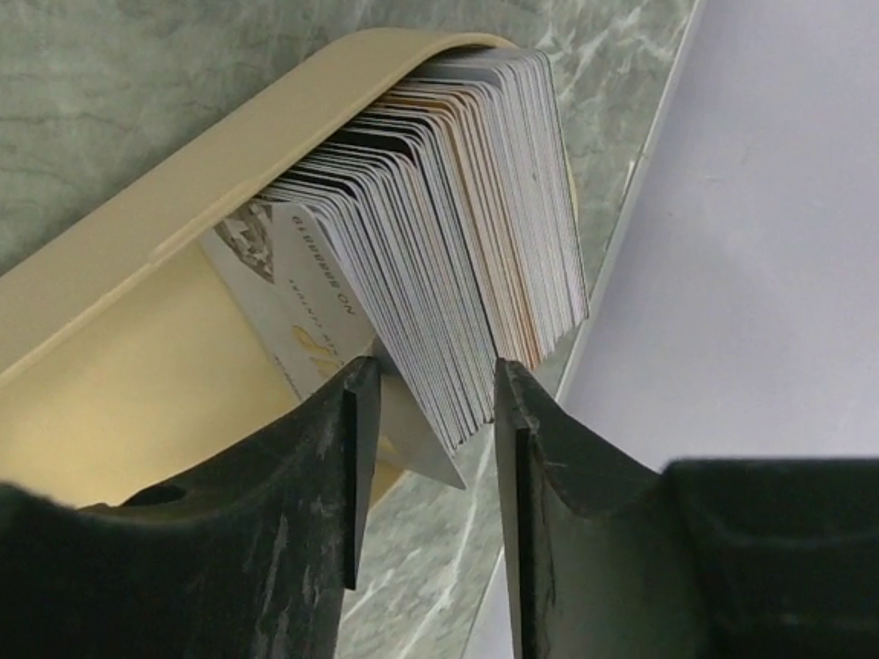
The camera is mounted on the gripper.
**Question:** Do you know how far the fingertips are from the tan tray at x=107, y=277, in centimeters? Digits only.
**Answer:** 6.9

